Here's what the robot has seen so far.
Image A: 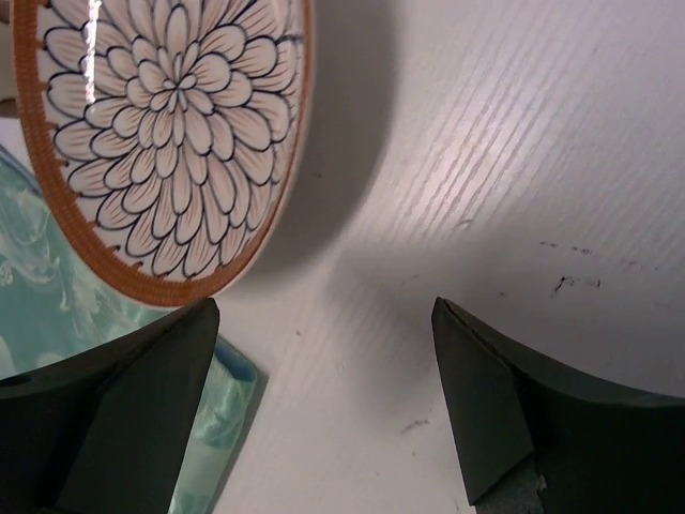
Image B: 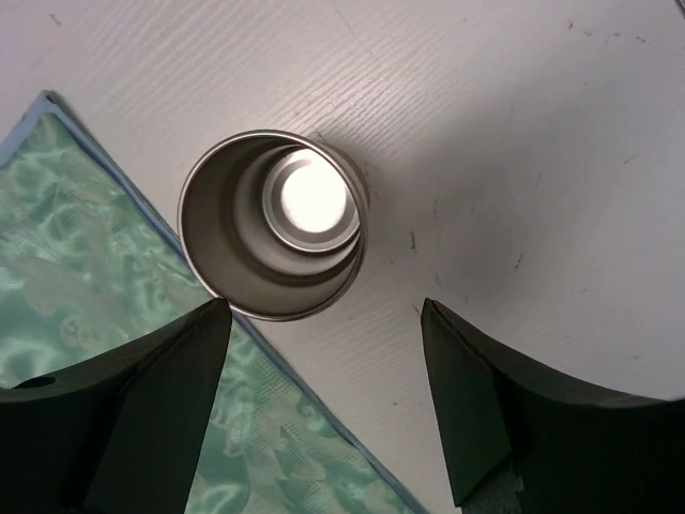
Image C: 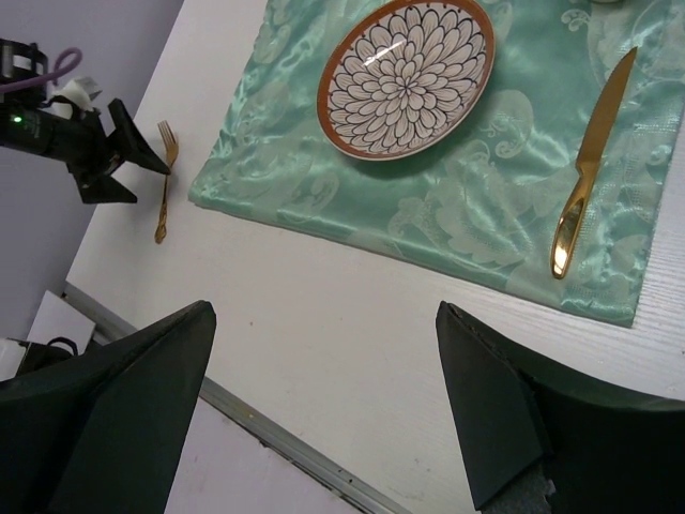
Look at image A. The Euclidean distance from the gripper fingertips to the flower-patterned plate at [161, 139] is 13.9 centimeters.
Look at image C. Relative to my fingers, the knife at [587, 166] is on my right.
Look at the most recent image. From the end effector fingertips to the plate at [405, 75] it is 41.1 centimeters.
